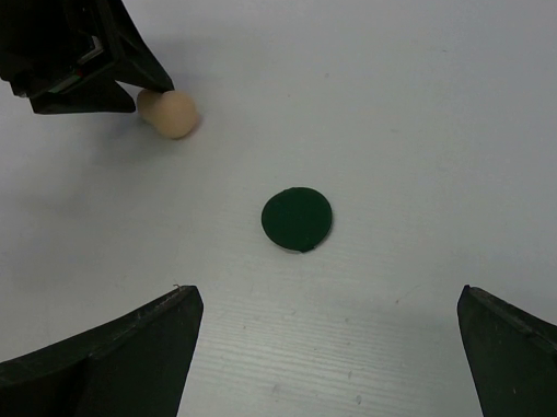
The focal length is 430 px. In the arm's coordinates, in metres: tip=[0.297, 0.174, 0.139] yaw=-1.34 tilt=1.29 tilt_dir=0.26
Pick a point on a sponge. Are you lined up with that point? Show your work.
Sponge: pixel (169, 113)
Where the gripper would land, going straight down: (352, 361)
Gap right in the picture ≈ -0.141 m
Gap up in the picture ≈ 0.188 m
Picture right, in the arm's axes = (cos(yaw), sin(yaw)) = (cos(-1.34), sin(-1.34)) = (0.229, -0.973)
Picture up, in the arm's axes = (-sin(yaw), cos(yaw)) = (0.973, 0.229)
Move = gap right × picture right + gap up × picture up = -0.141 × (0.229, -0.973) + 0.188 × (0.973, 0.229) = (0.151, 0.180) m
New position = tip + move = (0.297, 0.174) + (0.151, 0.180) = (0.448, 0.354) m
Distance to move = √(0.151² + 0.180²) = 0.235 m
Lined up (within 0.02 m)? 0.235 ≥ 0.02, so no
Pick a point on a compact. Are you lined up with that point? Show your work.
Compact: pixel (299, 219)
Where the gripper would land, going straight down: (352, 361)
Gap right in the picture ≈ -0.036 m
Gap up in the picture ≈ 0.100 m
Picture right, in the arm's axes = (cos(yaw), sin(yaw)) = (cos(-1.34), sin(-1.34)) = (0.229, -0.973)
Picture up, in the arm's axes = (-sin(yaw), cos(yaw)) = (0.973, 0.229)
Move = gap right × picture right + gap up × picture up = -0.036 × (0.229, -0.973) + 0.100 × (0.973, 0.229) = (0.089, 0.058) m
New position = tip + move = (0.297, 0.174) + (0.089, 0.058) = (0.386, 0.232) m
Distance to move = √(0.089² + 0.058²) = 0.106 m
Lined up (within 0.02 m)? 0.106 ≥ 0.02, so no
